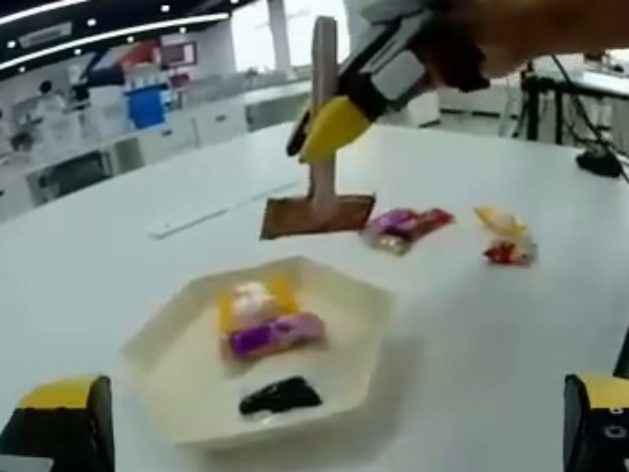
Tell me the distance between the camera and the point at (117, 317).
38.2cm
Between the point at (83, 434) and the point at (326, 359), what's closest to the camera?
the point at (83, 434)
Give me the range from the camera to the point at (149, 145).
229.3cm
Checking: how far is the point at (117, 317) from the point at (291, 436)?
25.5cm
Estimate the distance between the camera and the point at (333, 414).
22.9cm
